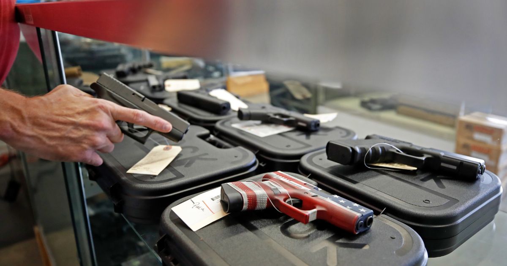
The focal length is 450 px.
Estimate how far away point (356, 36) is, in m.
0.257
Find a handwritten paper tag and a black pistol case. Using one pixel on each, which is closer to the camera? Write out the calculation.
Handwritten paper tag: pixel (261, 128), depth ≈ 77.4 cm
Black pistol case: pixel (413, 199), depth ≈ 50.4 cm
Depths: 50.4 < 77.4
Answer: black pistol case
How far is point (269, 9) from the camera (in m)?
0.285
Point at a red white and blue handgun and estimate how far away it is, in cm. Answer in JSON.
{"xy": [294, 202], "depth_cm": 48.8}
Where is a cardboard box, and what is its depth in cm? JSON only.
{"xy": [248, 85], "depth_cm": 124.8}
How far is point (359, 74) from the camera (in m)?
0.263
